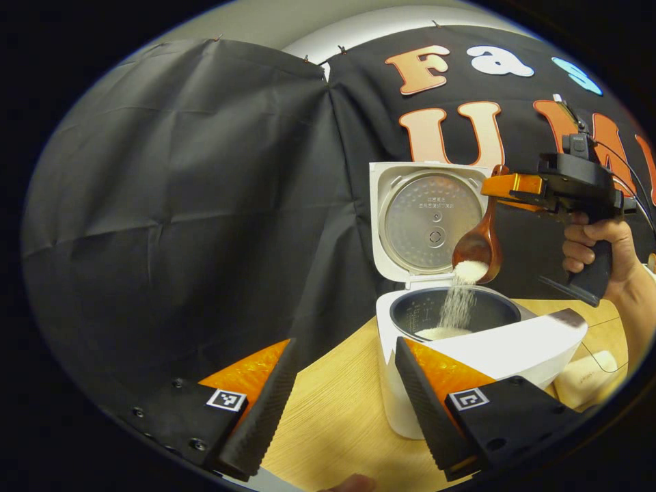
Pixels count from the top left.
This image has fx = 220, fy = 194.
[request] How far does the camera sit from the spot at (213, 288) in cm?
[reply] 53.6 centimetres
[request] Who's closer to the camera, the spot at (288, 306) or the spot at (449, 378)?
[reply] The spot at (449, 378)
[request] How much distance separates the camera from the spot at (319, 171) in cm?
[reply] 77.0 centimetres
